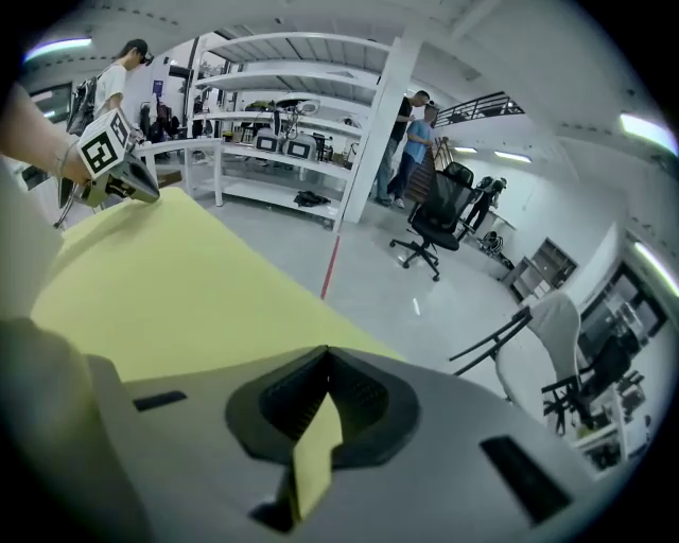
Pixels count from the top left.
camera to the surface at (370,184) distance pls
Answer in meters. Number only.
1.705
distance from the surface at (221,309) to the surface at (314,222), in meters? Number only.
1.744
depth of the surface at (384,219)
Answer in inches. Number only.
82.9
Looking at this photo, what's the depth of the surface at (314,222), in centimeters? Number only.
176.8
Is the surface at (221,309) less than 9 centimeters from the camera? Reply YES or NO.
NO
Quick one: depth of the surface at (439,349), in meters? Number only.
0.895
